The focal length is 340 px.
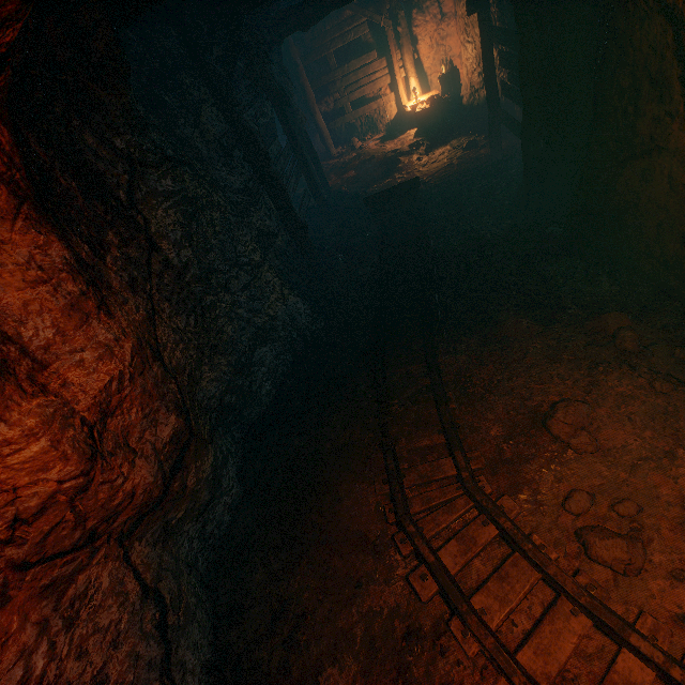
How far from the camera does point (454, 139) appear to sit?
9680 millimetres

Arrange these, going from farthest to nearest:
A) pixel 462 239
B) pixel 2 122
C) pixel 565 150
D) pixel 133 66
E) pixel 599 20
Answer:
pixel 462 239, pixel 565 150, pixel 133 66, pixel 599 20, pixel 2 122

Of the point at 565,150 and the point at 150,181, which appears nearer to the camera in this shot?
the point at 150,181

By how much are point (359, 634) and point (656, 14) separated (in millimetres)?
6026

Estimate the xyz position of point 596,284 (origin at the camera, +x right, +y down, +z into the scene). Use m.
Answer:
(3.30, -0.76, 4.44)

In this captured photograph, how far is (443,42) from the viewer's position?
36.6 ft

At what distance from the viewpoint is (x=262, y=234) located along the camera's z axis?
6309 mm

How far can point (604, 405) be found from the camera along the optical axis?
336 cm

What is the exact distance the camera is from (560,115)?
193 inches

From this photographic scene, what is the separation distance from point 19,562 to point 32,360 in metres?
1.25

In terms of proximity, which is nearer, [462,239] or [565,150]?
[565,150]

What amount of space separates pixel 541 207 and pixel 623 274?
216 cm

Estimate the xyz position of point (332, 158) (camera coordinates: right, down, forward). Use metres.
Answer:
(-0.39, -7.06, 13.17)

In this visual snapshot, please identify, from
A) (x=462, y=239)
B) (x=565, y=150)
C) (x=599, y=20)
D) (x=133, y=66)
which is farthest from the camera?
(x=462, y=239)

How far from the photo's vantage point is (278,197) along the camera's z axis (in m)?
5.98

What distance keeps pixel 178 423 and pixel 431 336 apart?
3.37 meters

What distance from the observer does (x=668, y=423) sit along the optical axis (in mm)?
3146

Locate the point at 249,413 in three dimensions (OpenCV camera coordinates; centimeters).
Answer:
(-139, 107, 514)

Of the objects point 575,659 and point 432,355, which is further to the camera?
point 432,355

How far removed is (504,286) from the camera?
504 cm

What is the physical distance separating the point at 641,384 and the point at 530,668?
2673 mm

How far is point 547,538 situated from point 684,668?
0.97 m

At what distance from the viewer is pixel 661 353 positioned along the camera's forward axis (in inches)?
140
